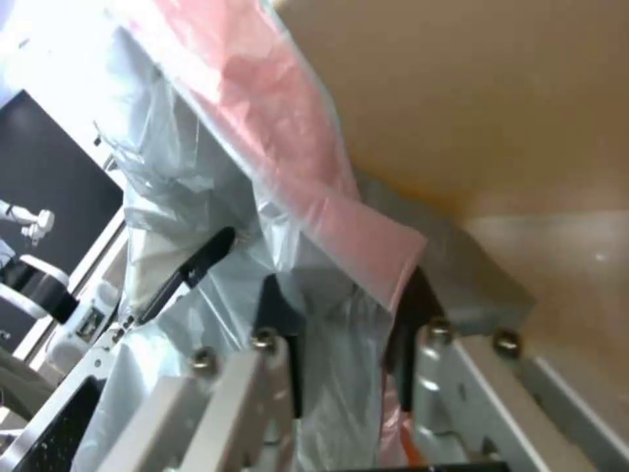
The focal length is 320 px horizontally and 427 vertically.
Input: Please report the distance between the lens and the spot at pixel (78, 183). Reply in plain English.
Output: The depth of the spot at pixel (78, 183) is 4031 mm.
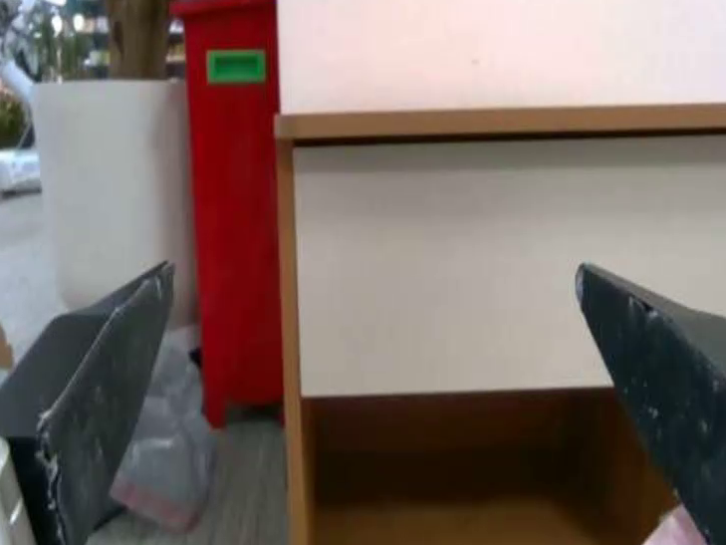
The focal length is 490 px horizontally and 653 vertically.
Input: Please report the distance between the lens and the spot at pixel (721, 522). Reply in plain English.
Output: The depth of the spot at pixel (721, 522) is 83 mm.
